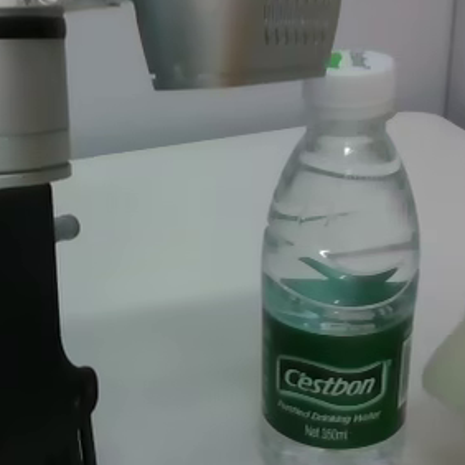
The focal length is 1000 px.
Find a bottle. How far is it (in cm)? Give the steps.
Position in the image: (342, 243)
Edges: (264, 274), (417, 275)
Apparent size = √((417 - 264)² + (275 - 274)²) = 153 px
True size ≈ 5.7 cm
Depth = focal length · true size / apparent size = 1000 · 5.7 / 153 = 37.3 cm
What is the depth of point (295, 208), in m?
0.37
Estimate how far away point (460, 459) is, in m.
0.44
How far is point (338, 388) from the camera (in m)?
0.39
